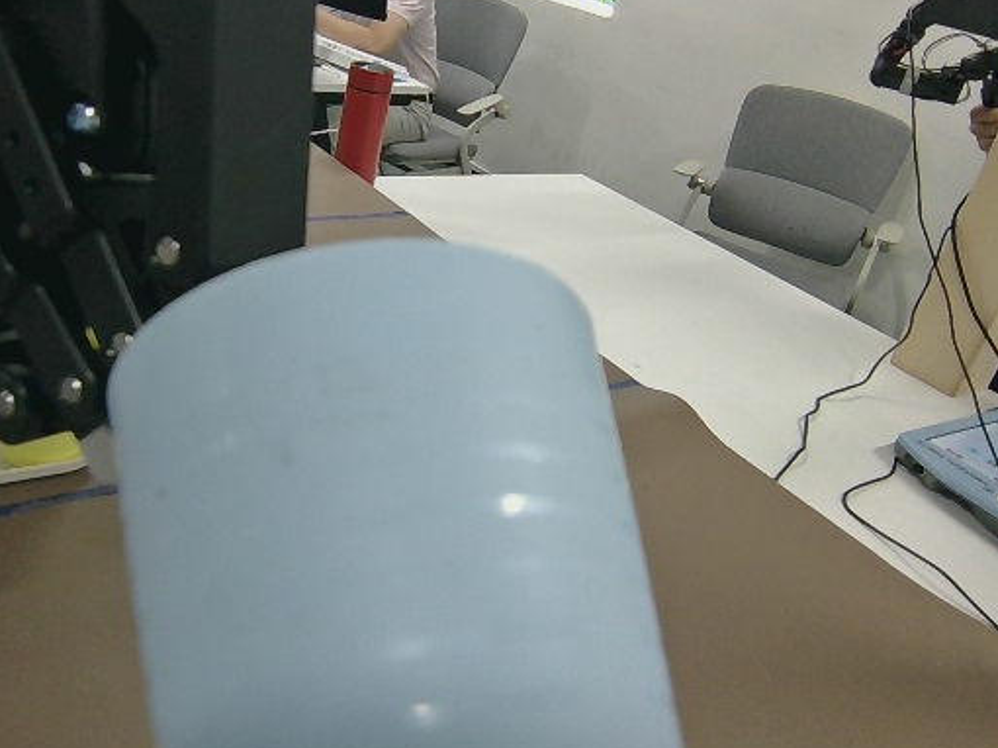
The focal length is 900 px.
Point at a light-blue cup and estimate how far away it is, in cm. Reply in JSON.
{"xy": [386, 561], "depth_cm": 11.0}
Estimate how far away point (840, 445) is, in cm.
101.2
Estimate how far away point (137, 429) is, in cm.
12.9
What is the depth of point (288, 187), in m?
0.168
